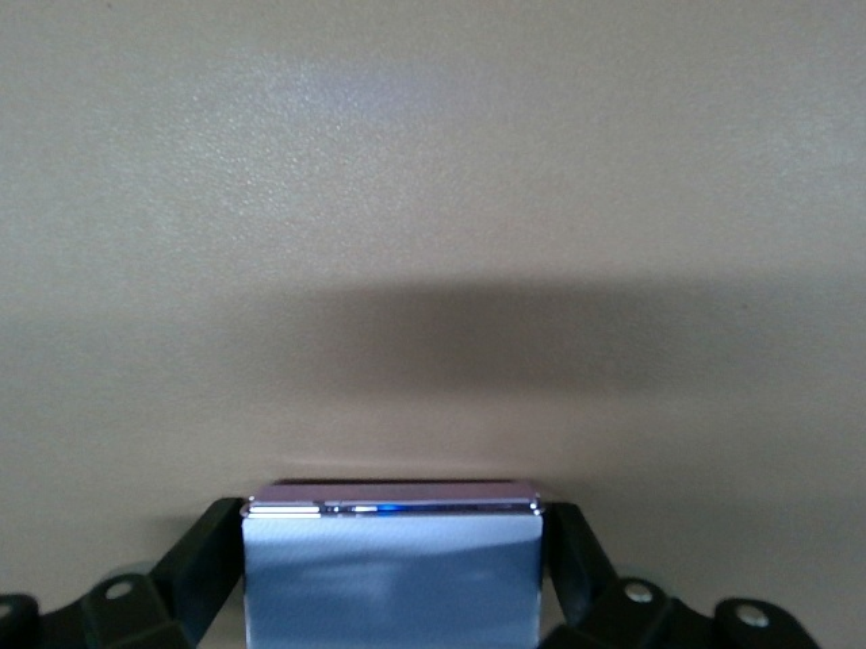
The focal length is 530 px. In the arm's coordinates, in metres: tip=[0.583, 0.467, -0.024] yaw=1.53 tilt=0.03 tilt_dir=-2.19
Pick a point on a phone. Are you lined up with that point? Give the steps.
Phone: pixel (394, 575)
Where the gripper would land: (401, 517)
Error right in the image ≈ 0.001 m
Error up in the image ≈ 0.004 m
Image right, in the arm's axes = (cos(yaw), sin(yaw)) = (cos(1.53), sin(1.53)) = (0.041, 0.999)
Image up, in the arm's axes = (-sin(yaw), cos(yaw)) = (-0.999, 0.041)
Move = error right × image right + error up × image up = 0.001 × (0.041, 0.999) + 0.004 × (-0.999, 0.041) = (-0.004, 0.001) m
Target = tip + move = (0.583, 0.467) + (-0.004, 0.001) = (0.579, 0.468) m
Distance to move = √((-0.004)² + 0.001²) = 0.004 m
Lined up (within 0.02 m)? 0.004 < 0.02, so yes
